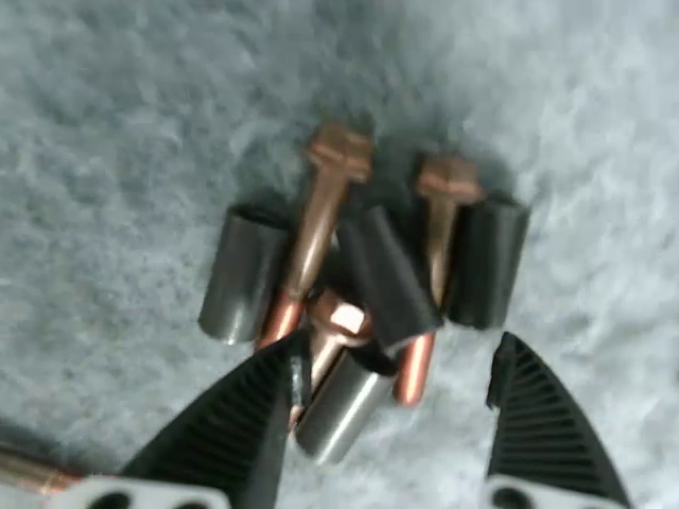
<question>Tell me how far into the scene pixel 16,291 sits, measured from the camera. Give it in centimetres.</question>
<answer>approximately 14.5 cm</answer>
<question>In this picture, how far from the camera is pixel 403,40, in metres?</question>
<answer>approximately 0.128 m</answer>
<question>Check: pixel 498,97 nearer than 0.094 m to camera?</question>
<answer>no</answer>
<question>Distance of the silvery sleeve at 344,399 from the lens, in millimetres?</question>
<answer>approximately 143 mm</answer>
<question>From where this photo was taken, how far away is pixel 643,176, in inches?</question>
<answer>approximately 5.5 in</answer>
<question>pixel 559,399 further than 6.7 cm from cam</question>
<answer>yes</answer>
